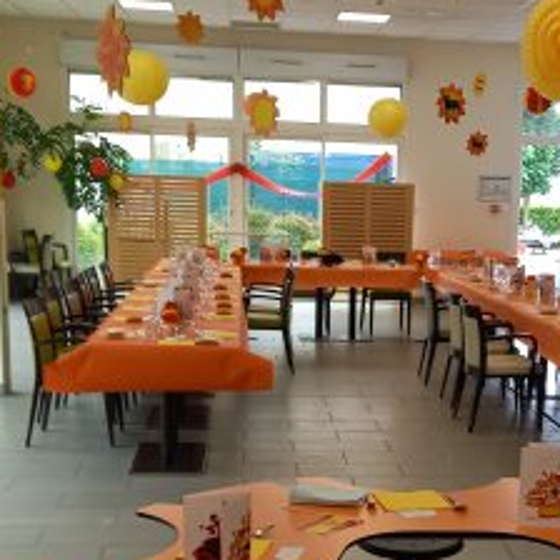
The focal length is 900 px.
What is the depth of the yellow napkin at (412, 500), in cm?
282.6
